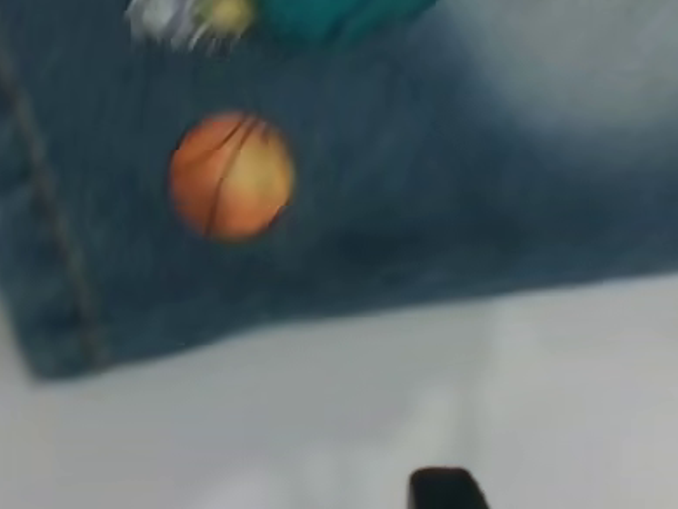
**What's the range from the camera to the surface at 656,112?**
246 millimeters

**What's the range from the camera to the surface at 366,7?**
230 millimeters

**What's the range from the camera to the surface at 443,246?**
239 millimeters

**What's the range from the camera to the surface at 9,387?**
226 millimeters

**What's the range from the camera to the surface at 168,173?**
226 millimeters

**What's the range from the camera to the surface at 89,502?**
231 millimeters

